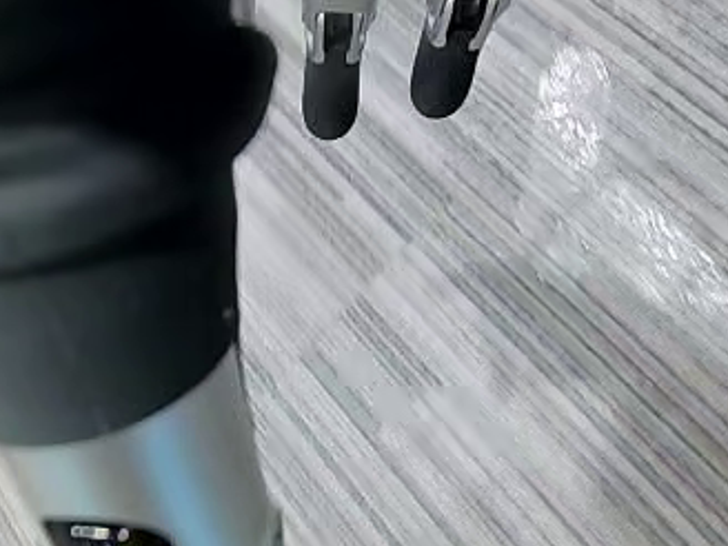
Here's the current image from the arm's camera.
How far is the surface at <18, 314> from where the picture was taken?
0.061 m
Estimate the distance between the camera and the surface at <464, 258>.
0.599 m
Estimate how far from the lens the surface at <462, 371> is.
0.595 m
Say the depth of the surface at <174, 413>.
0.074 m
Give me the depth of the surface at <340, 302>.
0.639 m
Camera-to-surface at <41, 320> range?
0.062 m
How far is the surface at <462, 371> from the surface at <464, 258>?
0.097 m
